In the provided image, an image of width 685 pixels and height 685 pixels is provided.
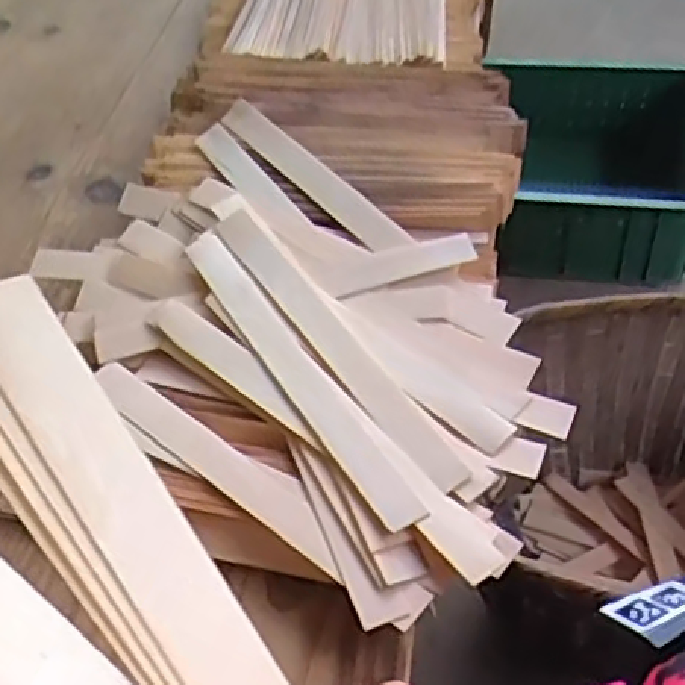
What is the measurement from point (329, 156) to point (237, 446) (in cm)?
23.2

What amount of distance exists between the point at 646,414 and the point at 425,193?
45.3 centimetres

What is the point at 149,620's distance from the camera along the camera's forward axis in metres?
0.199

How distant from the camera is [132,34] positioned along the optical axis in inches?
33.08

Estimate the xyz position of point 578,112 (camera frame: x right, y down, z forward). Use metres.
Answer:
(0.331, -0.322, 1.221)

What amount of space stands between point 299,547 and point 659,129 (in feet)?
3.140

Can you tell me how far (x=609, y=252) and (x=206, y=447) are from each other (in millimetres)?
800

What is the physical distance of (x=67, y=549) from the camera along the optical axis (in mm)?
196

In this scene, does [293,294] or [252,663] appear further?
[293,294]

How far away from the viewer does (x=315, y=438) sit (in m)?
0.464

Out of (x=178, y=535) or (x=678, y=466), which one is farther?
(x=678, y=466)

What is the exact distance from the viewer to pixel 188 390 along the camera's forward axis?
1.646ft

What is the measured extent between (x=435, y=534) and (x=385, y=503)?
0.030 metres

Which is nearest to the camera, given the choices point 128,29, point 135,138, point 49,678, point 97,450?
point 49,678

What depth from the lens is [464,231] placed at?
558 millimetres

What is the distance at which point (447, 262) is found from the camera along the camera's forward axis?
21.17 inches

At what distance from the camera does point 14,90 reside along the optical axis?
79.1 centimetres

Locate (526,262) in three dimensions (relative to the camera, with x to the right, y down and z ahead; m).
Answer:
(0.249, -0.107, 1.169)

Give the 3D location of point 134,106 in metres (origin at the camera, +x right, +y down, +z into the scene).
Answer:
(-0.181, -0.204, 0.750)

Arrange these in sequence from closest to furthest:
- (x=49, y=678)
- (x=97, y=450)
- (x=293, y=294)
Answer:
(x=49, y=678)
(x=97, y=450)
(x=293, y=294)

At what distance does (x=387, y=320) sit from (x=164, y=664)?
337mm

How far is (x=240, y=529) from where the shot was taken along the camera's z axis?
1.475 feet

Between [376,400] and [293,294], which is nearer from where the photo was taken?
[376,400]
